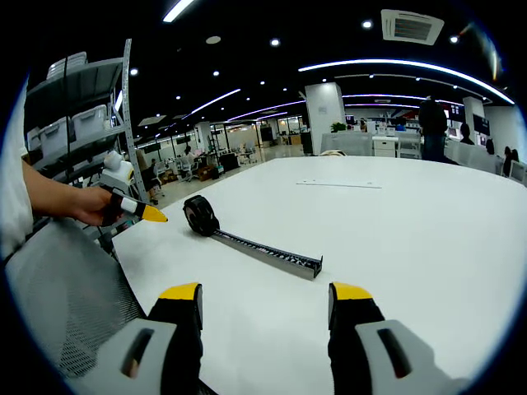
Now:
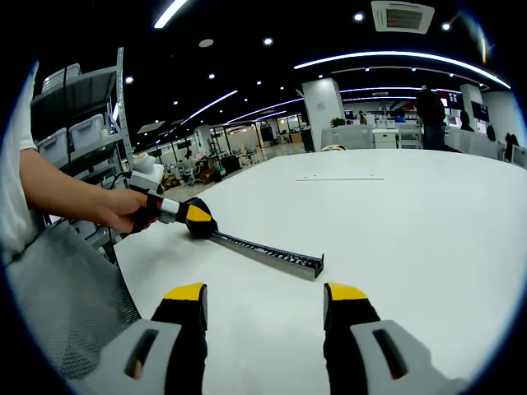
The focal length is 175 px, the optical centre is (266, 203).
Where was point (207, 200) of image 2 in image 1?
[210, 198]
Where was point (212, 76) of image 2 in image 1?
[216, 73]
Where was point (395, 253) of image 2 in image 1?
[388, 259]
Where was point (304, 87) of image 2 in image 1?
[307, 90]
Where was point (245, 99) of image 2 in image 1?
[247, 99]
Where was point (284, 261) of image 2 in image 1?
[285, 261]
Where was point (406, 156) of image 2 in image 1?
[406, 166]
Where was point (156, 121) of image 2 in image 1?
[158, 115]
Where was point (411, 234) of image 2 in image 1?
[404, 241]
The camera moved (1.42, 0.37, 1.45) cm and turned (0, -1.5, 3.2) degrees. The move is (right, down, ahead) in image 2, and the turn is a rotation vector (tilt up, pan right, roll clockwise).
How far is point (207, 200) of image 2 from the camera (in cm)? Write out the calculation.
In image 1: (210, 198)
Lens distortion: small
Corrected for the turn = (210, 198) rotated by (0, 1.5, -3.2) degrees = (215, 201)
Disparity in x = 215 - 207 = 8 px, too small to triangulate
Estimated depth ≈ 63.9 cm
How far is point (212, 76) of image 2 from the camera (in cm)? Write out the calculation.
In image 1: (216, 73)
Lens distortion: too large to triangulate
Estimated depth ≈ 273.0 cm
